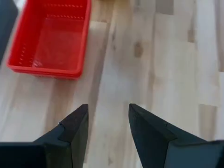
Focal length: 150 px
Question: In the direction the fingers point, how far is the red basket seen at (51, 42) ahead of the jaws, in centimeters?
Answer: 22.3

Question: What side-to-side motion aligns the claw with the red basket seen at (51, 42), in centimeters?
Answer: 10.3 to the left

